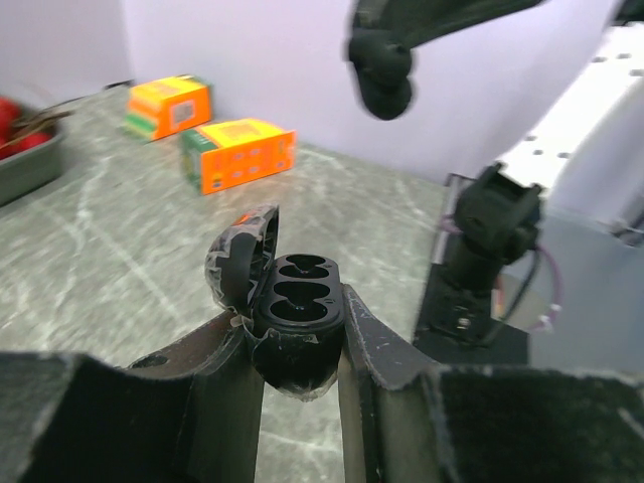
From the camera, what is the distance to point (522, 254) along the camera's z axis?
0.399 metres

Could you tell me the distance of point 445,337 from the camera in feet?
1.407

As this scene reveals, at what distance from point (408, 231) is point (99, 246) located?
0.405 m

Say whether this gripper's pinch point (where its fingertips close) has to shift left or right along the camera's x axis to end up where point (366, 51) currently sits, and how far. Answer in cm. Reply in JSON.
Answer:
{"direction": "right", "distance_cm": 1.9}

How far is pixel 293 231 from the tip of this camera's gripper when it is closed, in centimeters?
38.9

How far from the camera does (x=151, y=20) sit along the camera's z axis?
76.9 cm

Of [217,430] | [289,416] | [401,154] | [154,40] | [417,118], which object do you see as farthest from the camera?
[154,40]

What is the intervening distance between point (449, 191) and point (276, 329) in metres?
0.642

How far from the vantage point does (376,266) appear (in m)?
0.508

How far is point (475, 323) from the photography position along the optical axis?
0.442m

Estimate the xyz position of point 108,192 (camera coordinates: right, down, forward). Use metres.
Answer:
(-0.293, -0.071, 0.540)

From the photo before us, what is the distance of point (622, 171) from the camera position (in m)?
0.624

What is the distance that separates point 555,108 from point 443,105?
0.953 feet

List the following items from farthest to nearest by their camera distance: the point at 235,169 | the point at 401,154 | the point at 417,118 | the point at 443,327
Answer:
the point at 401,154, the point at 417,118, the point at 235,169, the point at 443,327

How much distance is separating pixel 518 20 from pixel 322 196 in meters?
0.380

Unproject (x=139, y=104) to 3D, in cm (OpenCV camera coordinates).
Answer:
(-30.6, -23.6, 65.9)

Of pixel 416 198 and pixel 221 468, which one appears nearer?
pixel 221 468

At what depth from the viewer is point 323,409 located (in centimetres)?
35.0

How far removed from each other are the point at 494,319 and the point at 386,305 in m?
0.128

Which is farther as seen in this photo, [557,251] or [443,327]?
[557,251]

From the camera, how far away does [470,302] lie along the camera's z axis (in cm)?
46.4

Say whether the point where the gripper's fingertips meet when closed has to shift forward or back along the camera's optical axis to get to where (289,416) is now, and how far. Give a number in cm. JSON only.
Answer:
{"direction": "forward", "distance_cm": 19.1}

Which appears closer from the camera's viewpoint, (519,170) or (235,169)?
(519,170)

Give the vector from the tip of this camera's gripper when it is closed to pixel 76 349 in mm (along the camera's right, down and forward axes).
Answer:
(-217, 79, 208)

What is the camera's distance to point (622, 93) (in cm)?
36.7

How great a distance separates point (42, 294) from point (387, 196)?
0.480 m

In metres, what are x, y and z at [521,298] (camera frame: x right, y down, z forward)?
(0.249, 0.067, 0.486)
